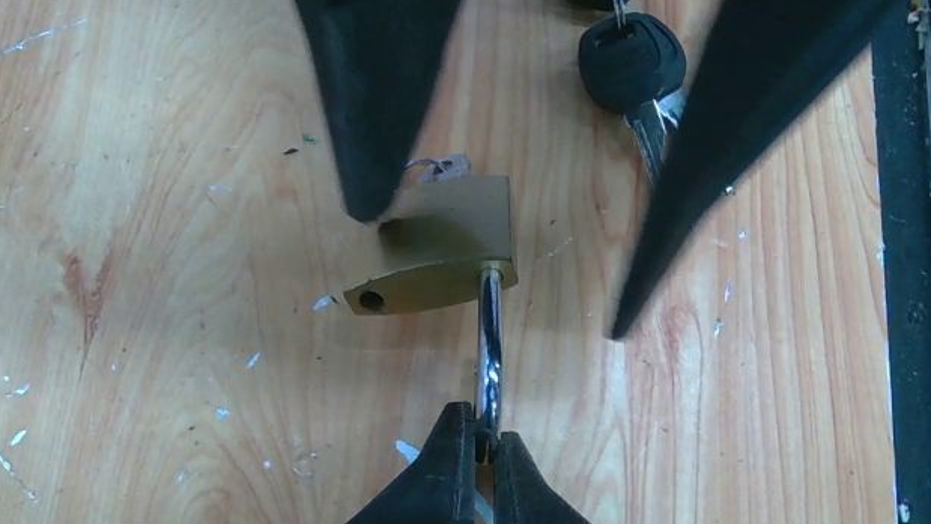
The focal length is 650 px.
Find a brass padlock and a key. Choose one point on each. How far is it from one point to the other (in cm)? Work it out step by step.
Brass padlock: at (445, 228), depth ≈ 13.7 cm
Key: at (632, 65), depth ≈ 16.9 cm
Difference in the image plane ≈ 6.7 cm
Depth difference = 16.9 − 13.7 = 3.2 cm
Straight-line distance = √(difference in the image plane² + depth difference²) = √(6.7² + 3.2²) = 7.4 cm
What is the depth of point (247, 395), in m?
0.152
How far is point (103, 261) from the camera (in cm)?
15.6
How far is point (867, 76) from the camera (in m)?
0.186
